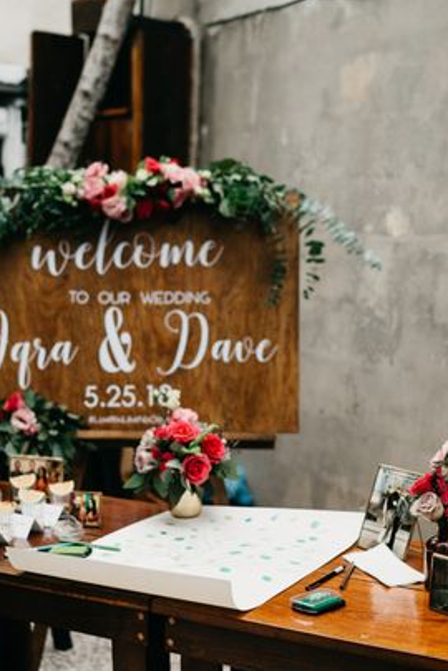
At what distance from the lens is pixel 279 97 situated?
4.88 metres

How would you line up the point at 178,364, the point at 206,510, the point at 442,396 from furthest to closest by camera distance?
the point at 442,396
the point at 178,364
the point at 206,510

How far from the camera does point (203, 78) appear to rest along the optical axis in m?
5.36

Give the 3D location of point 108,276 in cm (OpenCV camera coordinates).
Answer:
(-37, -19, 343)

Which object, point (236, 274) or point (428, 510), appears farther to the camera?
point (236, 274)

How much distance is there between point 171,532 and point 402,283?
76.2 inches

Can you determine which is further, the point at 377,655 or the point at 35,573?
the point at 35,573

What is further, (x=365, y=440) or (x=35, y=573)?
(x=365, y=440)

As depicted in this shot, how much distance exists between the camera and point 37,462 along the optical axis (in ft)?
9.75

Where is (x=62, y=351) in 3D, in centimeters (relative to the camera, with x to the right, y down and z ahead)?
(-52, 5, 343)

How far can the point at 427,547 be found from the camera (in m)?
2.42

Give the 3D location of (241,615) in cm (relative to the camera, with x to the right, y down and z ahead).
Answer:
(4, 57, 213)

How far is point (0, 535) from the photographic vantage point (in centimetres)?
267

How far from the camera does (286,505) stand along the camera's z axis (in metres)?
4.89

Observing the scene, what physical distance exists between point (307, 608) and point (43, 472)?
1.10 m

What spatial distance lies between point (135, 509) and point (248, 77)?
272cm

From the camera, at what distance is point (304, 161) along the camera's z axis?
476cm

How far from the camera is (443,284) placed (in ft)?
13.5

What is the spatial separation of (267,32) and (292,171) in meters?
0.66

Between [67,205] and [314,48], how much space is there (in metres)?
1.78

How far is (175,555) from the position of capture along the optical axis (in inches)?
97.2

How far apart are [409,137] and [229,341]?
4.46ft

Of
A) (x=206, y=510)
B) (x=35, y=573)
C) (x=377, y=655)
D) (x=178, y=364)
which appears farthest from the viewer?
(x=178, y=364)
